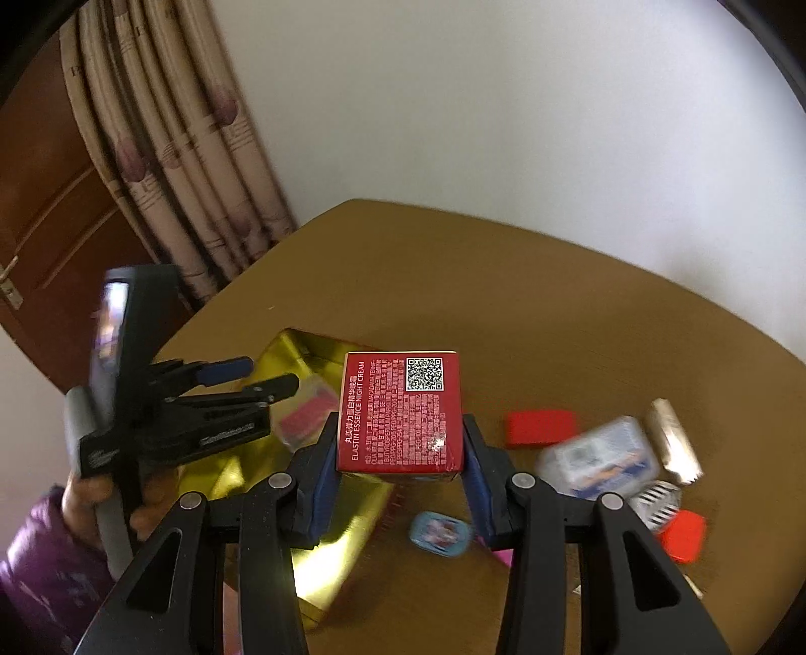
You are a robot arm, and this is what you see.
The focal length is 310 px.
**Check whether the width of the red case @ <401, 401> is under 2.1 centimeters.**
No

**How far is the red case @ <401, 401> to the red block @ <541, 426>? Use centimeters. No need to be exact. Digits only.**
16

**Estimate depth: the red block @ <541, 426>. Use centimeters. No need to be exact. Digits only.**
21

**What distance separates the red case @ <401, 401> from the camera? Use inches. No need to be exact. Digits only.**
4

